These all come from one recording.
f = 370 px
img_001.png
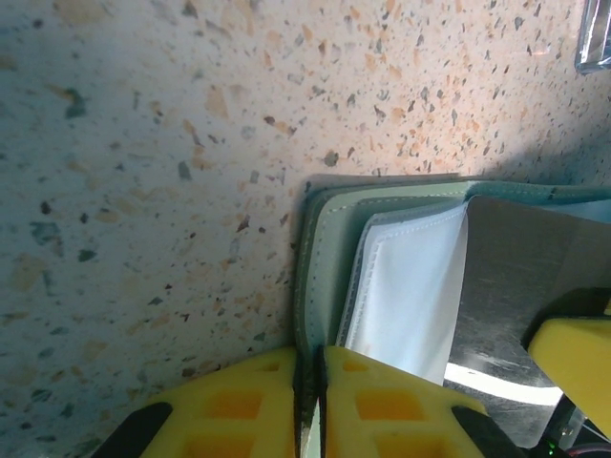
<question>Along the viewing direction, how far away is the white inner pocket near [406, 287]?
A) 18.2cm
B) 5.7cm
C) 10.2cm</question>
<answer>C</answer>
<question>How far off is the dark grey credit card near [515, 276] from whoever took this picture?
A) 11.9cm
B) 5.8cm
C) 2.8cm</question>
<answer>A</answer>
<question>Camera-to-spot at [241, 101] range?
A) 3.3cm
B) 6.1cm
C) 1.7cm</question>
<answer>B</answer>
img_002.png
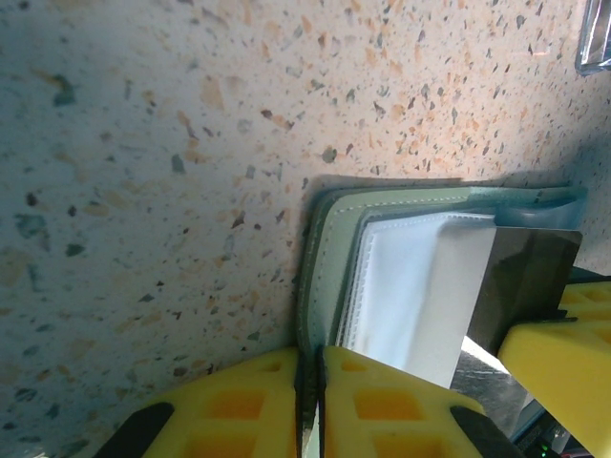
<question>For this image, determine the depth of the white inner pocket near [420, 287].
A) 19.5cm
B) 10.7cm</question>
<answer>B</answer>
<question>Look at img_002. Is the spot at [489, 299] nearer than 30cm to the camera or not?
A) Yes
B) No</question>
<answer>A</answer>
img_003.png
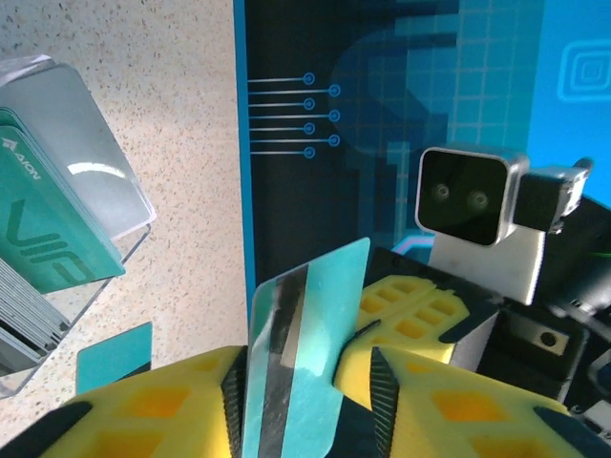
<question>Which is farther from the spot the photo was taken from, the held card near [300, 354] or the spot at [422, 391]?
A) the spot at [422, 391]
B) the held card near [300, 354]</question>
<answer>B</answer>
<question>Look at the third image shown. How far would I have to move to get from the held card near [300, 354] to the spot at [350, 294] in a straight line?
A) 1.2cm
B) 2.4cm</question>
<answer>B</answer>
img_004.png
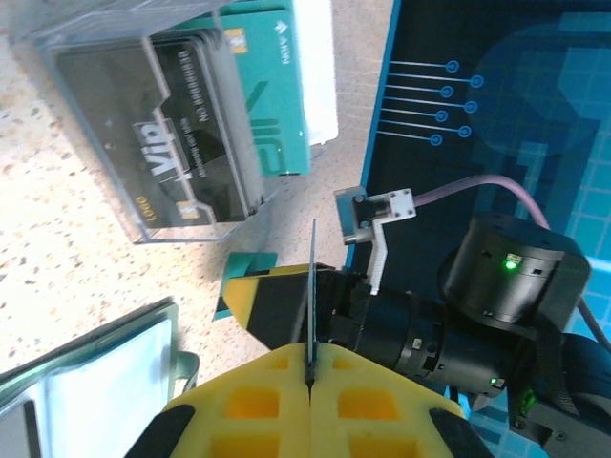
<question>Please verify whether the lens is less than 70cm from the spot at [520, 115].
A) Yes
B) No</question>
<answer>A</answer>
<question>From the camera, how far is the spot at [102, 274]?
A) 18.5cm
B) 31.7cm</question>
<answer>A</answer>
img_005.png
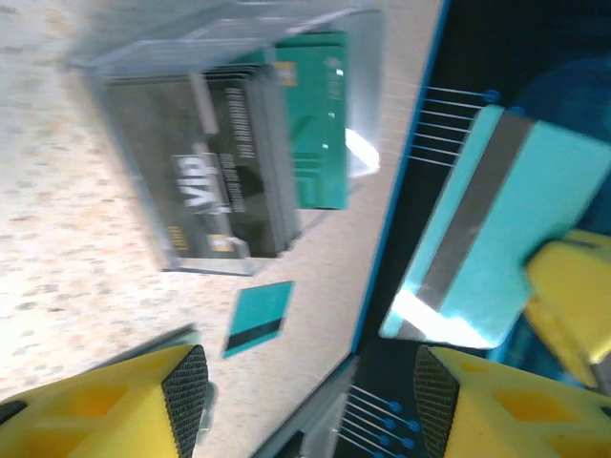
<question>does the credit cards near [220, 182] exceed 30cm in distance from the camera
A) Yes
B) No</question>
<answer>B</answer>
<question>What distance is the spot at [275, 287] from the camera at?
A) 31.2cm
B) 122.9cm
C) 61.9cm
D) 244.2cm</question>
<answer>A</answer>
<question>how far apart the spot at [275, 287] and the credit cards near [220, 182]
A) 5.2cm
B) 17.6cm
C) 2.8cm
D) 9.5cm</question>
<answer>B</answer>
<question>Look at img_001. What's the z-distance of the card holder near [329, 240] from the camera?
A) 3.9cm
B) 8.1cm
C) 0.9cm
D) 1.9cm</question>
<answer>B</answer>
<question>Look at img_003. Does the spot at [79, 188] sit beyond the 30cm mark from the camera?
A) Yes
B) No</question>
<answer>B</answer>
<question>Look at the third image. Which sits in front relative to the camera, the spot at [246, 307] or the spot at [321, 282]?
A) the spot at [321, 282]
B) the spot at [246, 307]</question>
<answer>A</answer>
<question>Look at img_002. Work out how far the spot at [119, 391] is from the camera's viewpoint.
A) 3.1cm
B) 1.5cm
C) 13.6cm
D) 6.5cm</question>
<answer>D</answer>
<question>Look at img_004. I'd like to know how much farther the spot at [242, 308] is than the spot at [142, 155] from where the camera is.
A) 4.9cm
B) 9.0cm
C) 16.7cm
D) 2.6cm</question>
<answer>B</answer>
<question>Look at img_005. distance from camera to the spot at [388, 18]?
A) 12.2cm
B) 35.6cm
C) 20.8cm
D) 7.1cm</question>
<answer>B</answer>
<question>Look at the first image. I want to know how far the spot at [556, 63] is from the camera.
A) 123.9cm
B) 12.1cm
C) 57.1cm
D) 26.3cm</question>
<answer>B</answer>
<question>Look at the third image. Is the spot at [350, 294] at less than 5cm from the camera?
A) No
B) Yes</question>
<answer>A</answer>
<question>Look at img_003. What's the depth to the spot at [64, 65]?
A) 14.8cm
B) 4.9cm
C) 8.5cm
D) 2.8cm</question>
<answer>A</answer>
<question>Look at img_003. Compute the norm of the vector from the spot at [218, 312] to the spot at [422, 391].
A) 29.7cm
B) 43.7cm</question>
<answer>B</answer>
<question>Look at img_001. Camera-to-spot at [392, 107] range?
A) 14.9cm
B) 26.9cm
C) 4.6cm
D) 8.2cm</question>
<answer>D</answer>
